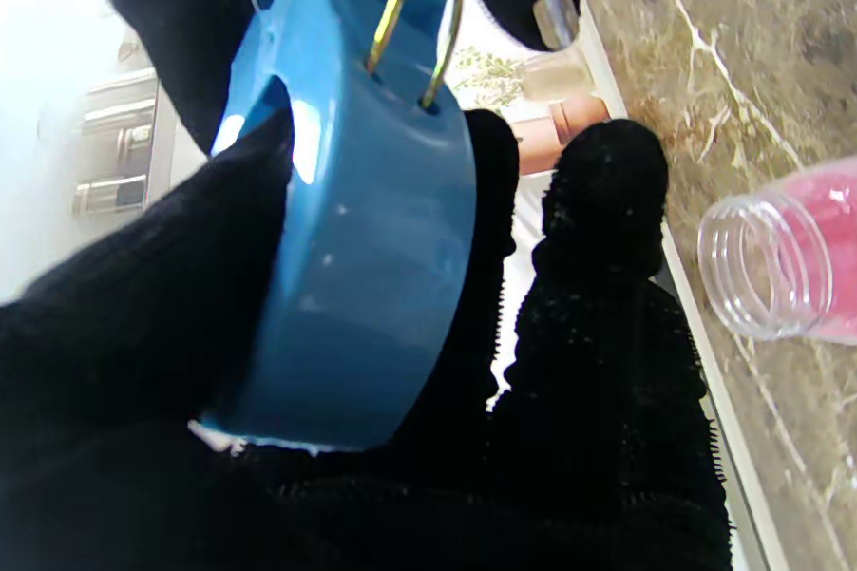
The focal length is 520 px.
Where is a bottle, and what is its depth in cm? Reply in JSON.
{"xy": [838, 247], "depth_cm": 15.0}
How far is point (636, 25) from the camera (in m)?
0.503
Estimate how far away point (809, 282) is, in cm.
15.4
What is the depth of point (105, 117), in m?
0.802
